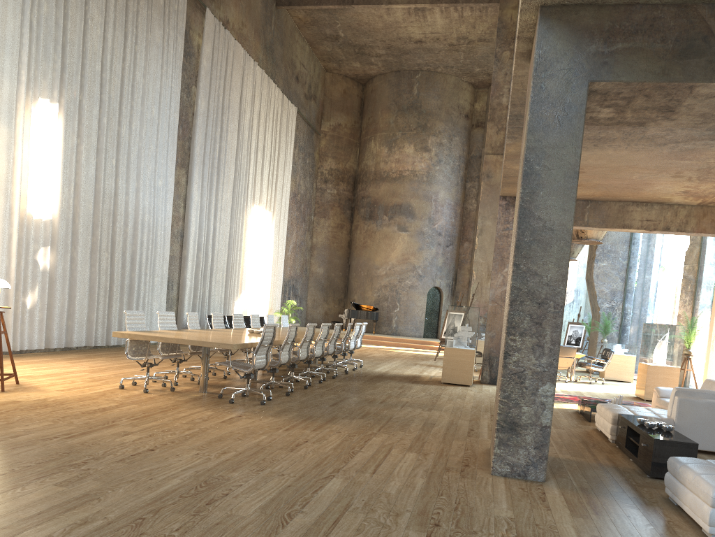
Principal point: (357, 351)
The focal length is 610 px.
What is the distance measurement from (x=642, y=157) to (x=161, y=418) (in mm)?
7547

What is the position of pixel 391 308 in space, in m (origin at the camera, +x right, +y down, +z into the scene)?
(1.47, -1.89, 26.58)

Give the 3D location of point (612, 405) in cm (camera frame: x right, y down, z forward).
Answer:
(322, 69, 777)

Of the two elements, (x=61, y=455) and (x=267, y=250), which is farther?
(x=267, y=250)

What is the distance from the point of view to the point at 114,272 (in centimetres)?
1297

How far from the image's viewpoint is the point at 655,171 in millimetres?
9613

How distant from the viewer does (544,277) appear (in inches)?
198

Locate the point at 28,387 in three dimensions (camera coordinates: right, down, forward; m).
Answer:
(-4.03, 0.43, 7.51)

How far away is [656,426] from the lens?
6.20 m

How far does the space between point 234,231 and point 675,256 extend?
31068 millimetres

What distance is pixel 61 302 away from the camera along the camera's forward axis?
11.5 meters

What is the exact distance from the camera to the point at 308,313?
27656 mm

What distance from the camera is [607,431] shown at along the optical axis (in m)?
7.29

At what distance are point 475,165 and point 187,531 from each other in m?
26.6

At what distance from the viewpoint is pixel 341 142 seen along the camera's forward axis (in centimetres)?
2755

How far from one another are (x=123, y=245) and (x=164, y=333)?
239 inches

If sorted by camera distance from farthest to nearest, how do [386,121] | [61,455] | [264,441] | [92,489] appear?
[386,121]
[264,441]
[61,455]
[92,489]

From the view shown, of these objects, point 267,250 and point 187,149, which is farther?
point 267,250

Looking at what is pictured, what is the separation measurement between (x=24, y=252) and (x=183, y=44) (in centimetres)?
740

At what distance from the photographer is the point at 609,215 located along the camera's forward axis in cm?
1207

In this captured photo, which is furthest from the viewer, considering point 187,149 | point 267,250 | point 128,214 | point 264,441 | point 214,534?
point 267,250

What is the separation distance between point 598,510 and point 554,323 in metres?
1.50

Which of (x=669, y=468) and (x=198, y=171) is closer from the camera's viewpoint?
(x=669, y=468)
